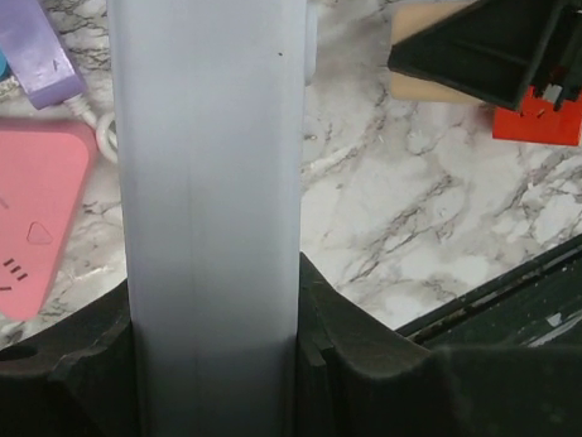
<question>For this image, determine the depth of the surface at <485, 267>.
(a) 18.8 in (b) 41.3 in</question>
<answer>a</answer>
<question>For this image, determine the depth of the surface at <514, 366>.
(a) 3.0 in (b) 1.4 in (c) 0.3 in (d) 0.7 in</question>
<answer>b</answer>
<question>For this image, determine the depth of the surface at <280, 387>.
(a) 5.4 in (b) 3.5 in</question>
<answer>b</answer>
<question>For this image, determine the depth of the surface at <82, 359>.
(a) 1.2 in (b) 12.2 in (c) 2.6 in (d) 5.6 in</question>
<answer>c</answer>
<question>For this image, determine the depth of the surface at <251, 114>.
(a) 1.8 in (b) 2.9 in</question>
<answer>b</answer>
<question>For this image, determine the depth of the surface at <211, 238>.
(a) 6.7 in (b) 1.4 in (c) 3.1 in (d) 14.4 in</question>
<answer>c</answer>
